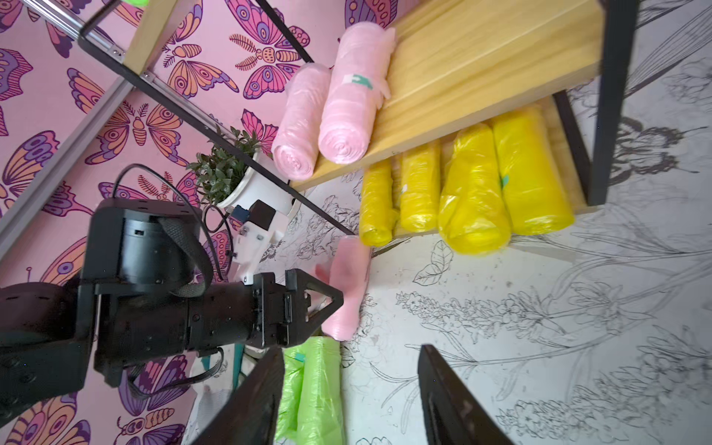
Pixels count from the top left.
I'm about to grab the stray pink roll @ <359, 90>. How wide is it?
51 millimetres.
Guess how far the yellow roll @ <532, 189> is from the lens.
250 millimetres.
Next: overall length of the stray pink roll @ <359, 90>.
140 millimetres.
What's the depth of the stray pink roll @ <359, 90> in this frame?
220 millimetres.
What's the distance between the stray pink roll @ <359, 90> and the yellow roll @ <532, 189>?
193 millimetres.
